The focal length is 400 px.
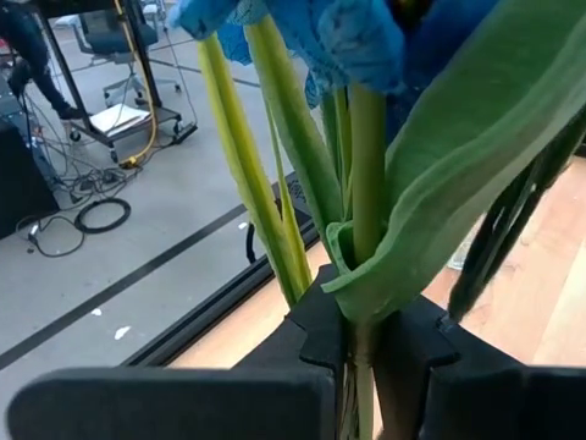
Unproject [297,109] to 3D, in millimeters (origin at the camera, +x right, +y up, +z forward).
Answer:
(1, 22, 80)

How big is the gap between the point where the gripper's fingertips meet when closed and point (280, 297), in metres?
0.314

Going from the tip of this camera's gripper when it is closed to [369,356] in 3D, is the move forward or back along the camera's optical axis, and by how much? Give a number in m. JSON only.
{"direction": "back", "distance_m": 0.025}

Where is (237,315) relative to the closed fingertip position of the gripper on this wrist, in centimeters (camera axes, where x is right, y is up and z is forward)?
(-7.2, -7.6, 29.2)

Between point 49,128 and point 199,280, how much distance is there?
72.47 inches

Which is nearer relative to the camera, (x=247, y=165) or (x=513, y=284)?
(x=247, y=165)

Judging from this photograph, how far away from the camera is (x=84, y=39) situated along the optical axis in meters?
3.074

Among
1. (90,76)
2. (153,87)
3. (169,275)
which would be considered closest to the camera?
(169,275)

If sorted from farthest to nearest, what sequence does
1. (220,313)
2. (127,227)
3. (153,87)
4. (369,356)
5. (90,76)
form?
1. (90,76)
2. (153,87)
3. (127,227)
4. (220,313)
5. (369,356)

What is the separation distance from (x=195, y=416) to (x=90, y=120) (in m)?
3.109

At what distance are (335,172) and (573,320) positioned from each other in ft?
1.264

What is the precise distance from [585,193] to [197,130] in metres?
2.728

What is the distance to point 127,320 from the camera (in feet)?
5.079

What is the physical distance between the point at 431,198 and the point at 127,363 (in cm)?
35.2

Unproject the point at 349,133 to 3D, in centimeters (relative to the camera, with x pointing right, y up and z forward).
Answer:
(1.1, 1.6, 7.3)

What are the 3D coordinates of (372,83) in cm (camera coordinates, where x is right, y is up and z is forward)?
(1.3, 2.2, 6.2)

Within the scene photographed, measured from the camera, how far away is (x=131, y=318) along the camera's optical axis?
5.111 ft

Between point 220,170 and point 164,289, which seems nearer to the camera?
point 164,289

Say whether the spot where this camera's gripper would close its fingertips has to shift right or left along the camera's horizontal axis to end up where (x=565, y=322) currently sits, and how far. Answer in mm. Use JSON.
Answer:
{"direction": "right", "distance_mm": 241}

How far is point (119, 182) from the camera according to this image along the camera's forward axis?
2.432 m

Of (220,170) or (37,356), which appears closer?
(37,356)

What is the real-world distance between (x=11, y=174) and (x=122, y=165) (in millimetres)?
630

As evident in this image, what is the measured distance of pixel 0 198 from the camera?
2.024 meters

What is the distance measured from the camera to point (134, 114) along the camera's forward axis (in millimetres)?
2760

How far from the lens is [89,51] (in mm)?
3145

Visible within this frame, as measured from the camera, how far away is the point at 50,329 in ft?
5.105

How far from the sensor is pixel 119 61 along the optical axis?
3118 millimetres
